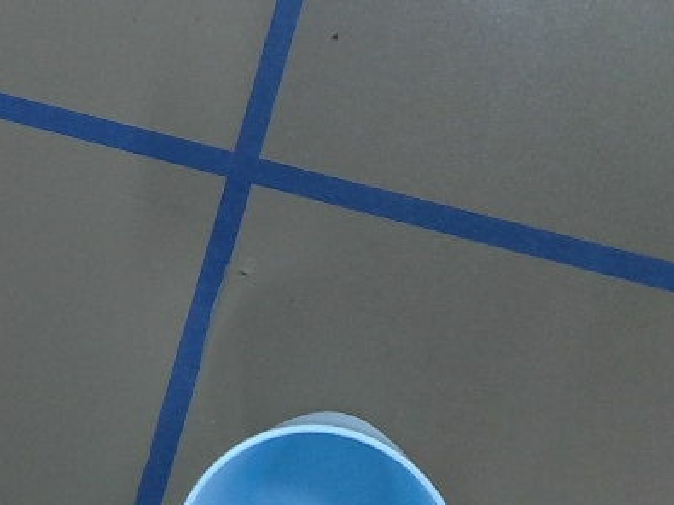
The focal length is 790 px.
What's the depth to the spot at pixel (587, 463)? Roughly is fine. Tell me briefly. It's about 11 inches away.
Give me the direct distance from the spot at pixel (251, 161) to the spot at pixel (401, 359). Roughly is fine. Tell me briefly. They're about 4 inches apart.
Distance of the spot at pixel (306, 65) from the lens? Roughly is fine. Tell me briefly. The depth is 12 inches.
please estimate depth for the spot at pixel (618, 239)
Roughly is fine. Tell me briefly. That's 11 inches.
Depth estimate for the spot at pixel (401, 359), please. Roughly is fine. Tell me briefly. I'd estimate 11 inches.
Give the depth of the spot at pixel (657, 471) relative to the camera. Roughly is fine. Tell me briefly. Maybe 11 inches.
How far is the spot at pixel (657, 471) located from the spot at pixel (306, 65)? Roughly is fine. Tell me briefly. Approximately 7 inches.
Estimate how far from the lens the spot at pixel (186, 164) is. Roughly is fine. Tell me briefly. Maybe 12 inches.
